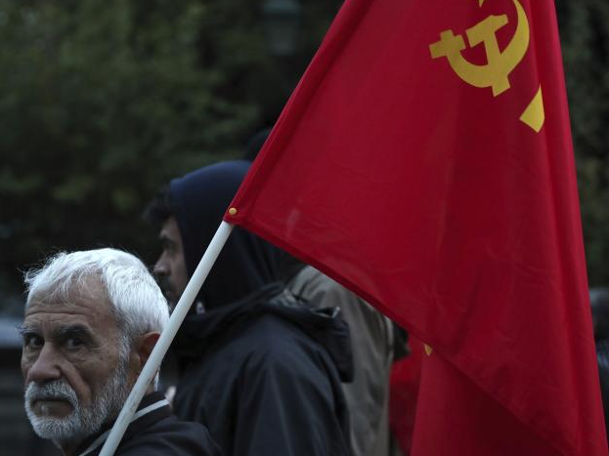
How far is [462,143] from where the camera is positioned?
311cm

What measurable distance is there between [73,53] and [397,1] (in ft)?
39.2

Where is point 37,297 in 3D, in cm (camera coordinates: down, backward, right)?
(14, -287, -53)

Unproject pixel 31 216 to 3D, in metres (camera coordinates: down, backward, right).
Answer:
(-0.12, -15.10, -2.86)

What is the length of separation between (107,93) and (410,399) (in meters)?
10.1

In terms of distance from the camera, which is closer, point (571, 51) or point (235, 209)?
point (235, 209)

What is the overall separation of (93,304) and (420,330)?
70 cm

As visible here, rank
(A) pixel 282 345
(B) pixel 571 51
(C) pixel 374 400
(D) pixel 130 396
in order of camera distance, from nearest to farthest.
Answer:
(D) pixel 130 396 < (A) pixel 282 345 < (C) pixel 374 400 < (B) pixel 571 51

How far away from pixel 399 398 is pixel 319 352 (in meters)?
1.54

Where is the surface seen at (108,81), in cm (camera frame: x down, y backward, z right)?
(-150, -1466, -200)

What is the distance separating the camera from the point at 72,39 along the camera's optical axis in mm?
15250

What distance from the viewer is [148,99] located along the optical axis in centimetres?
1483

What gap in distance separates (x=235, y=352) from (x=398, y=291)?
64 centimetres

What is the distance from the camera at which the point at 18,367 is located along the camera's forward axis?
15664 mm

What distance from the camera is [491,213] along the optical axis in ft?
10.1

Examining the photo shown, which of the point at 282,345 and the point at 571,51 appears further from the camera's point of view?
the point at 571,51

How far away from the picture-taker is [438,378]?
3.28m

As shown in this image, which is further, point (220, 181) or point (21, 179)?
point (21, 179)

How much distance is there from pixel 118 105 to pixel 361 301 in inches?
424

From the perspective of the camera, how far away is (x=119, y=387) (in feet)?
9.36

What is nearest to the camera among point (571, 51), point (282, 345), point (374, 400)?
point (282, 345)

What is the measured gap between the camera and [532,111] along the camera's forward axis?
312 cm

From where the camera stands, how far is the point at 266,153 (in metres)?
3.05
